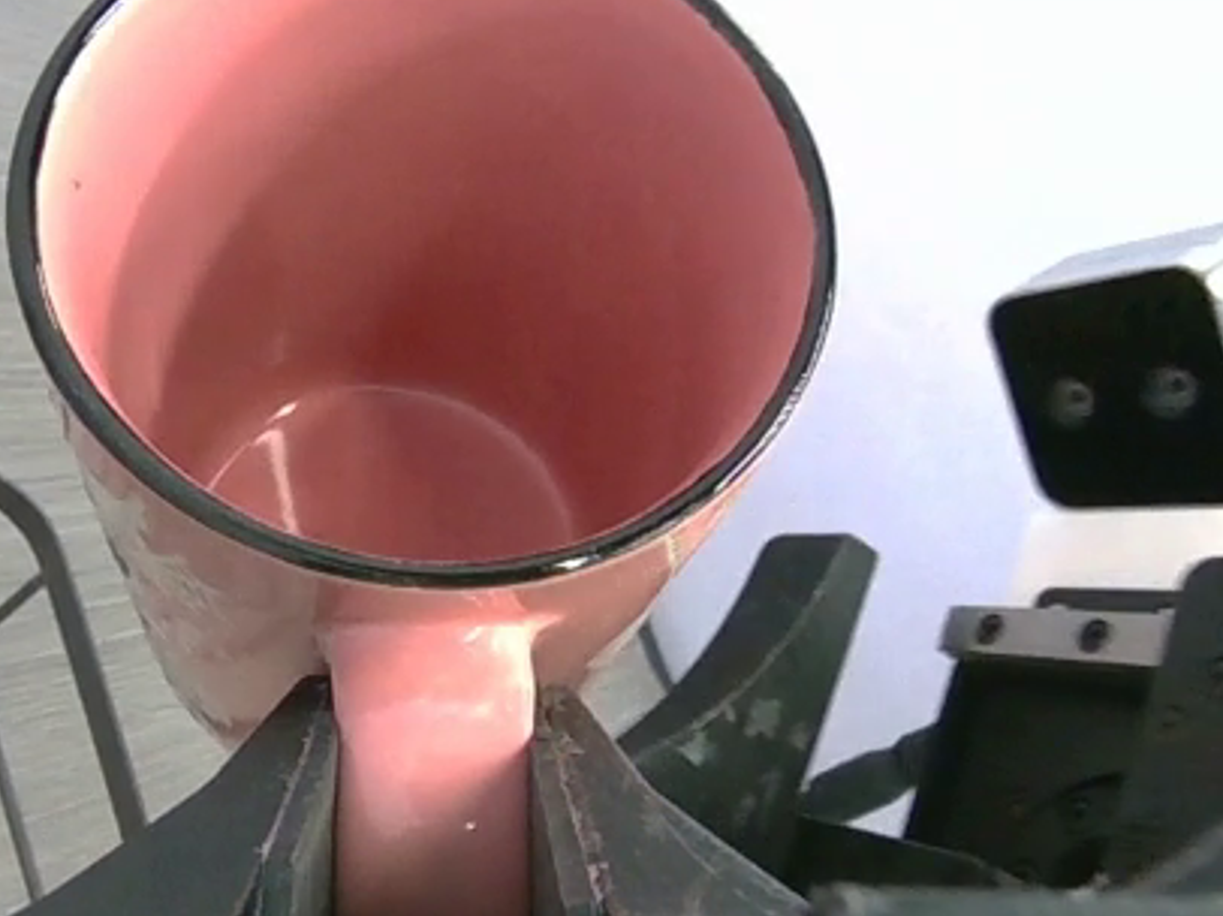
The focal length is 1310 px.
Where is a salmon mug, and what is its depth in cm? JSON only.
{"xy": [420, 215], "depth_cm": 17.8}
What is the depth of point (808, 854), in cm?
22.9
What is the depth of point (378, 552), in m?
0.189
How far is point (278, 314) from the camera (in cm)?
18.4
